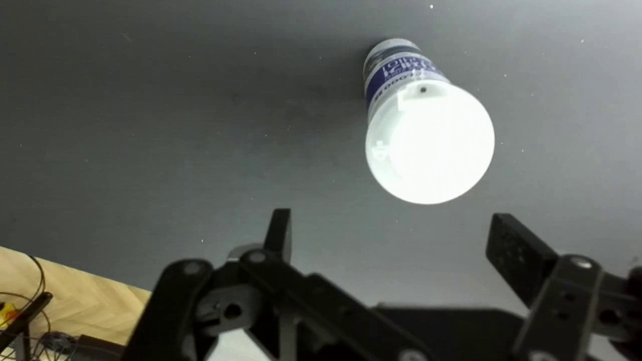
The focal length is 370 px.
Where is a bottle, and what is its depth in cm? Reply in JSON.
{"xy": [400, 70], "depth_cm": 23.9}
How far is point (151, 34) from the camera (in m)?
0.38
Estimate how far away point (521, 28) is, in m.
0.35
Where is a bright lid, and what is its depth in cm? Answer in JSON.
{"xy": [430, 143], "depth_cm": 17.4}
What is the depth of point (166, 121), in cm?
42.2
